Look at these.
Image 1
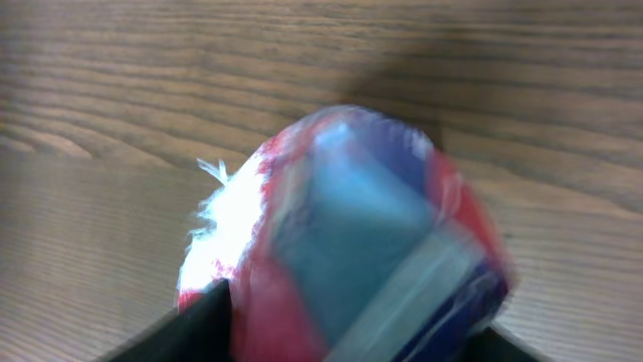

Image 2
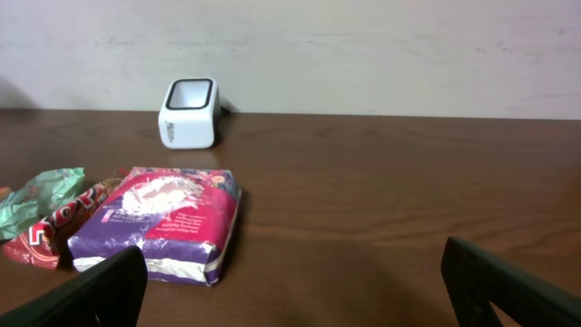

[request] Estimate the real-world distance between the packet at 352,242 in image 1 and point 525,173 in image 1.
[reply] 12.2 centimetres
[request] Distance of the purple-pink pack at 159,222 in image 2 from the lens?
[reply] 26.3 centimetres
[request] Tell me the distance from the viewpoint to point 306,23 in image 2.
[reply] 52.5 centimetres
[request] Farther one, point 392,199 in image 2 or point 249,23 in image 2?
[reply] point 249,23 in image 2
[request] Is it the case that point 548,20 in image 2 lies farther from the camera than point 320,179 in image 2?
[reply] yes
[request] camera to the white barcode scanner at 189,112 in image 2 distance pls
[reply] 46.9 centimetres
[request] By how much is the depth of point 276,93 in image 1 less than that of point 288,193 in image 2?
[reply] 18.6 centimetres
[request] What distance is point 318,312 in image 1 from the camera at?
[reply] 8.3 centimetres
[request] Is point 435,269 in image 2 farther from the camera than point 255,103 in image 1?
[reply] yes
